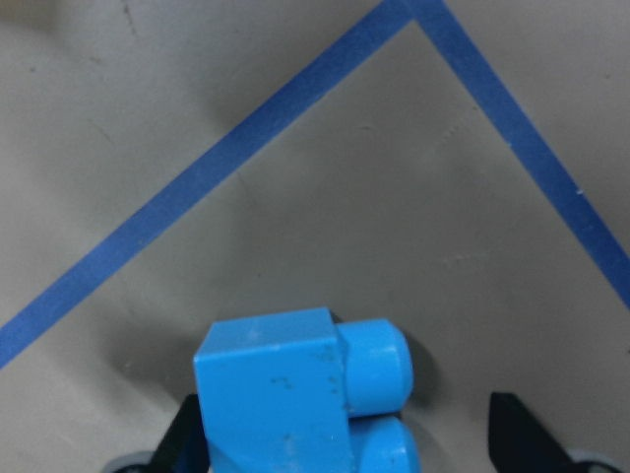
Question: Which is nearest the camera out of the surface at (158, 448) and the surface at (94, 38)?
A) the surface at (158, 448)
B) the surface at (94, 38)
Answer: A)

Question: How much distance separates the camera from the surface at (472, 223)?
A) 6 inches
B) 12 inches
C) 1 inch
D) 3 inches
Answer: A)

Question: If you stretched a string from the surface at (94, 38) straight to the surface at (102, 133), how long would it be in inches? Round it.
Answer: 1 inch

